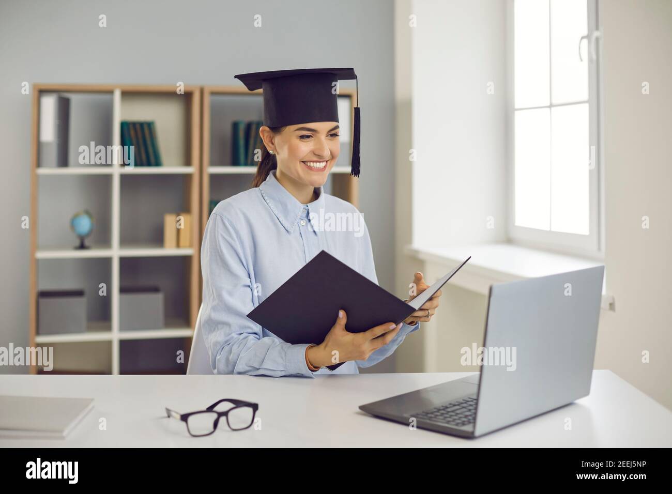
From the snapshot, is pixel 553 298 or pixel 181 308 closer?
pixel 553 298

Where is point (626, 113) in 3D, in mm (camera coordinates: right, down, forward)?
(878, -403, 1969)

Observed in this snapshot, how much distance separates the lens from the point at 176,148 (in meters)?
3.48

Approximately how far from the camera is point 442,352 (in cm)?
333

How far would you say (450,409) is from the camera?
1139mm

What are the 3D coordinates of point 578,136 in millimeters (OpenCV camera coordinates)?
(1026, -469, 2756)

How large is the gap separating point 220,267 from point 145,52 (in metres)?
2.33

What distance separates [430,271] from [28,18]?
2434 mm

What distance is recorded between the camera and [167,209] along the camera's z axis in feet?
11.5

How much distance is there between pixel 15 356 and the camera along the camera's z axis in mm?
3406

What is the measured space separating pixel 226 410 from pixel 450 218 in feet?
7.94

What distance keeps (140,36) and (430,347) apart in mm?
2236

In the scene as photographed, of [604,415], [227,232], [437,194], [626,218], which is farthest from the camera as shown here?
[437,194]

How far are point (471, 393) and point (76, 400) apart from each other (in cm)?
72

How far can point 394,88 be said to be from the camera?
372 centimetres

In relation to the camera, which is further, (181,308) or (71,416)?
(181,308)

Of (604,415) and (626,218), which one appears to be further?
(626,218)

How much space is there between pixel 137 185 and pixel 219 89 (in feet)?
2.37

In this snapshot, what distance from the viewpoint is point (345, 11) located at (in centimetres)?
366

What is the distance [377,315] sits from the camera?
4.04 ft

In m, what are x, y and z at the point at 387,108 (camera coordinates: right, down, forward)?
(0.29, -0.79, 3.72)

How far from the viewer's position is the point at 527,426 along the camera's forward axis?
1.09 meters
